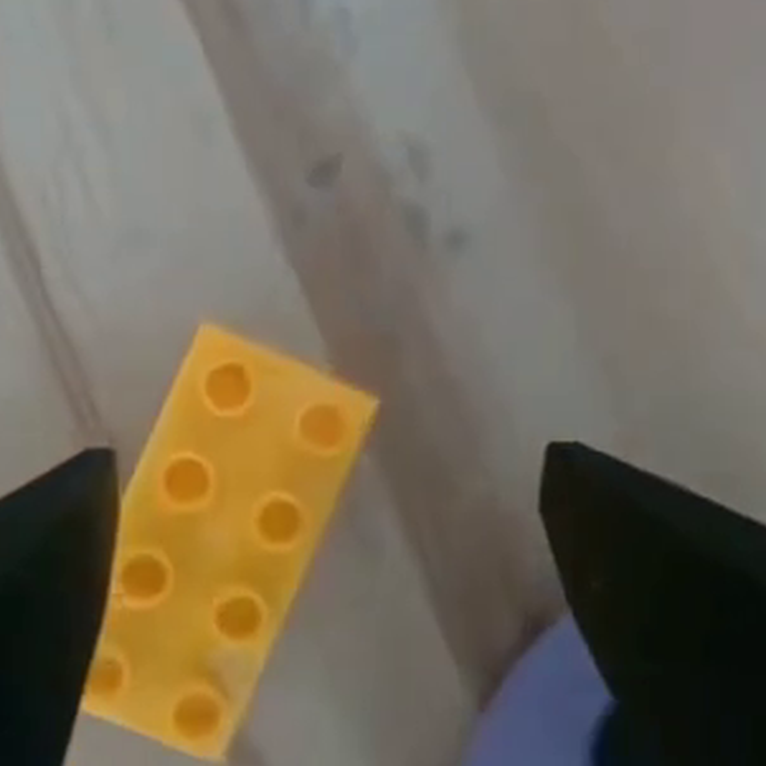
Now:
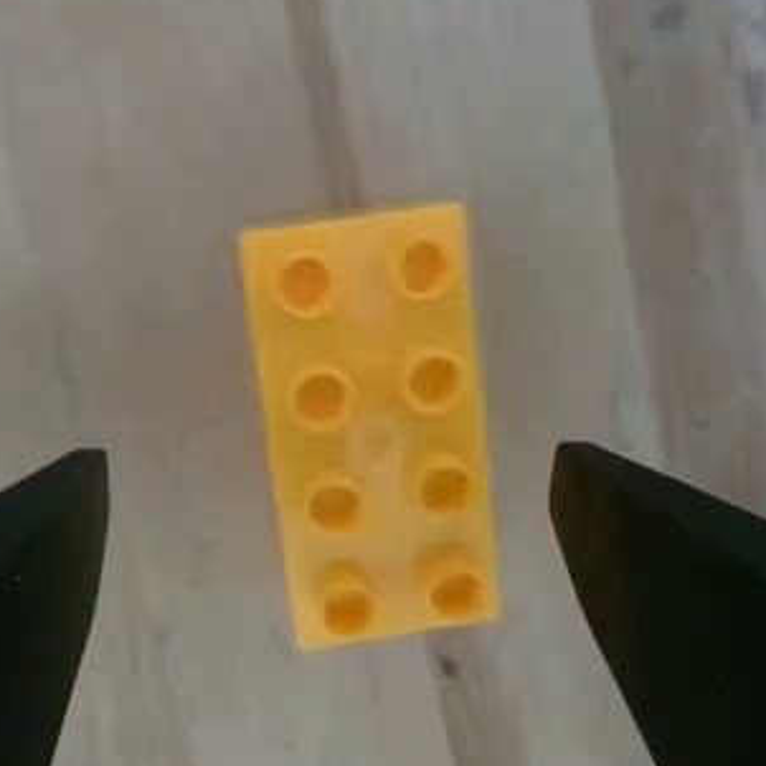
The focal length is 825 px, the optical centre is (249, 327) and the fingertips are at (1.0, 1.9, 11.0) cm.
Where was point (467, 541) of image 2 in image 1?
[227, 675]
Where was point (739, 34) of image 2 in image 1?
[392, 181]
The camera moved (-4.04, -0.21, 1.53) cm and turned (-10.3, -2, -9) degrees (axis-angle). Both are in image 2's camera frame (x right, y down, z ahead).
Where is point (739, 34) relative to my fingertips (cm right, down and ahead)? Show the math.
Match in image 1: (392, 181)
Lens distortion: small
Corrected for the turn = (392, 181) rotated by (10.3, 2, 9) degrees = (464, 49)
Parallax in x = 464 - 739 = -275 px
Pixels from centre = 464 - 249 = 215 px
Depth = (focal length * move right - pixels from centre * move ahead) / parallax = (825 * (-4.04) - 215 * 1.53) / (-275) = (-3333 - 328.95) / (-275) = -3661.95 / (-275) = 13.3 cm
Right of the camera = (x - centre x) * depth / focal length = (739 - 249) * 13.3 / 825 = 7.9 cm
Down from the camera = (y - centre y) * depth / focal length = (34 - 327) * 13.3 / 825 = -4.7 cm
From the fingertips = (right, down, depth) - fingertips = (7.9, -4.7, 13.3) - (1.0, 1.9, 11.0) = (6.9, -6.6, 2.3) cm
Is that point where the fingertips would close? no
